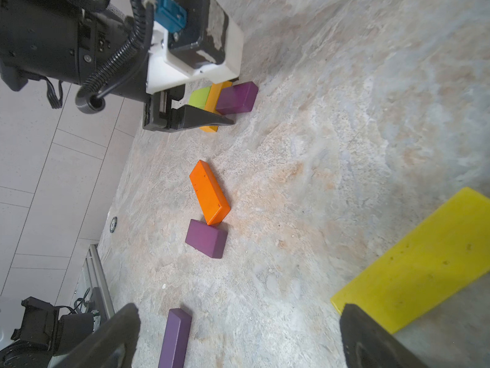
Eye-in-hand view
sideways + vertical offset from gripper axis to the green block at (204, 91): Left 59 mm, then up 77 mm.
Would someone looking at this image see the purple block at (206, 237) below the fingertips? No.
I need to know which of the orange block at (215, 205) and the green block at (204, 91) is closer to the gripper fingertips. The orange block.
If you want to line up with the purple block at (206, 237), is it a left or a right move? Left.
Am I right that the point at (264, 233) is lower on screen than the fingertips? No.
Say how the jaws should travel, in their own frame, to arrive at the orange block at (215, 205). Left 30 mm, then down 30 mm, then forward 145 mm.
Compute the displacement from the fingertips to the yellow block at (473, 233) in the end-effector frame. Right 109 mm, then up 29 mm, then forward 17 mm.
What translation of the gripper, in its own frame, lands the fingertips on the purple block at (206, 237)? Left 39 mm, then down 60 mm, then forward 128 mm.
